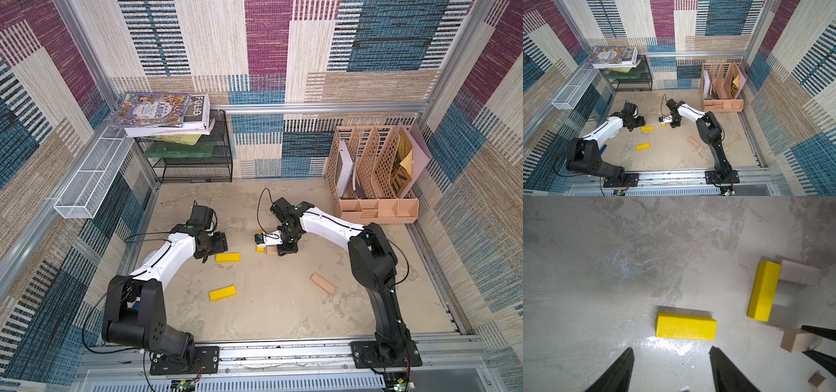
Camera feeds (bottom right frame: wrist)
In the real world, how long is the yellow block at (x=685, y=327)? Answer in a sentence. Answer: Tip to tip, the yellow block at (x=685, y=327) measures about 91 mm.
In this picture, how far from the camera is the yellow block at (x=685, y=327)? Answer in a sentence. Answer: The distance between the camera and the yellow block at (x=685, y=327) comes out to 160 mm.
